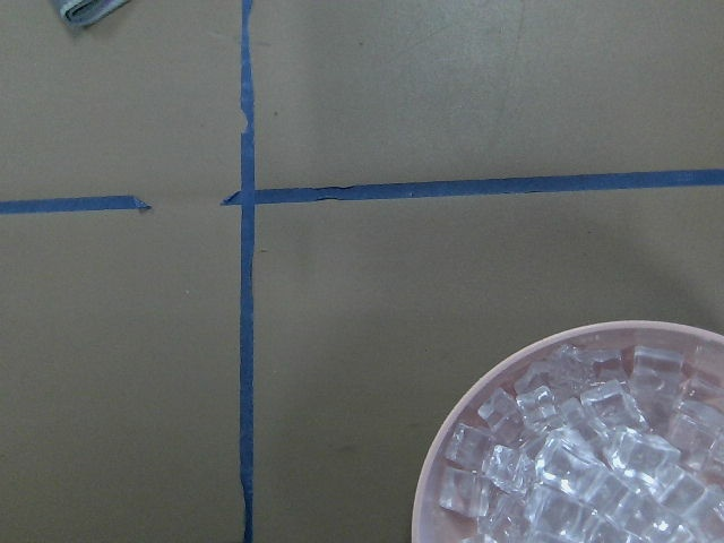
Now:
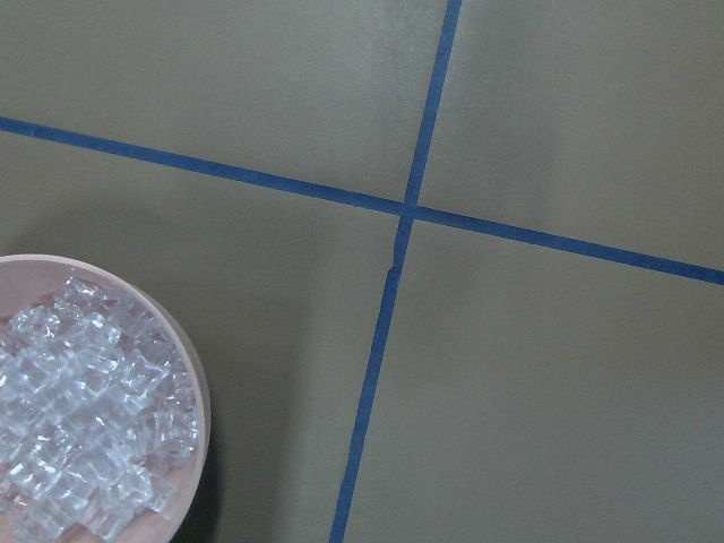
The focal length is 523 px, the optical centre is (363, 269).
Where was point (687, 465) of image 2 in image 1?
out of view
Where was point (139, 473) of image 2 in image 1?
out of view
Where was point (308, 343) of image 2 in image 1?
out of view
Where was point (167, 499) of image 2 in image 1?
out of view
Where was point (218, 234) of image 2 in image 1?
[667, 255]
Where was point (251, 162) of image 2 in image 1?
[684, 160]
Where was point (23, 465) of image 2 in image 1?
out of view
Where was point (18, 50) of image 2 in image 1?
[372, 106]
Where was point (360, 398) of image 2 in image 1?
out of view
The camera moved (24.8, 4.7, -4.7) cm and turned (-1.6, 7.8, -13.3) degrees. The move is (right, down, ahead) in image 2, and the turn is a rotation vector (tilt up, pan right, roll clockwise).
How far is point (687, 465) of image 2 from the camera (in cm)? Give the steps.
Match in image 1: out of view, so can't triangulate
Estimated depth ~ 38.3 cm
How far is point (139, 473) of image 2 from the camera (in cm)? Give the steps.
Match in image 1: out of view, so can't triangulate
Estimated depth ~ 33.3 cm
